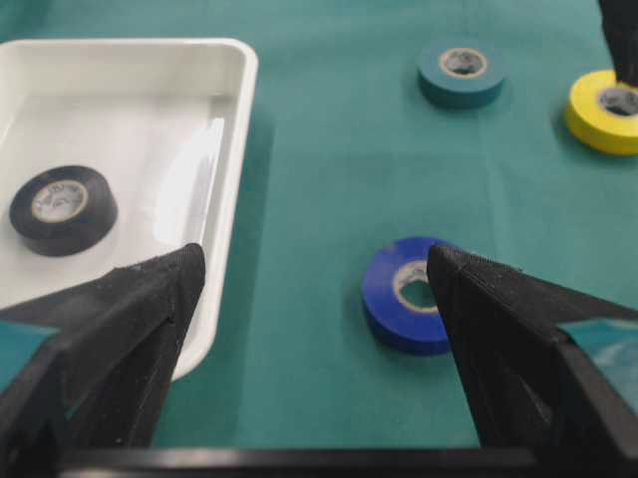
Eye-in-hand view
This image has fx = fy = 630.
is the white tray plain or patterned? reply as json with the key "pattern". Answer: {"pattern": "plain"}
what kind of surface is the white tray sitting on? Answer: it's sitting on a flat green surface.
What's farther from the viewpoint: pixel 254,49 or pixel 545,291? Answer: pixel 254,49
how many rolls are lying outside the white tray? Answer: there are three rolls outside the tray.
Does the camera see pixel 259,338 at a greater distance than the teal roll at 461,70? Answer: nope
